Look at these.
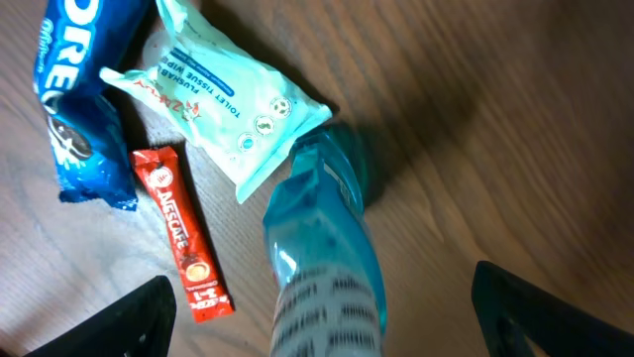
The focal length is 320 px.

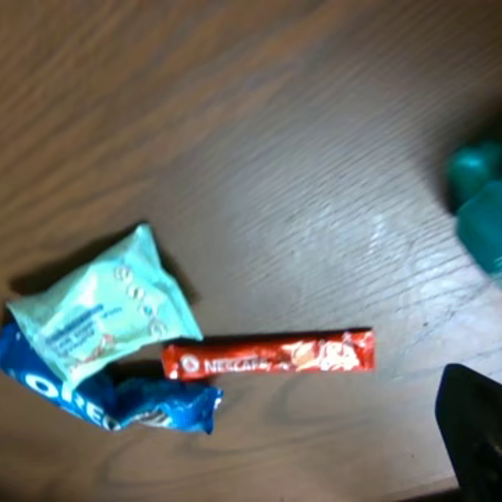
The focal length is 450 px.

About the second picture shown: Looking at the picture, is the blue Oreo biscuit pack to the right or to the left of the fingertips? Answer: left
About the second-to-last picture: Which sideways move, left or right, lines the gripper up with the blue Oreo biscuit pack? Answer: left
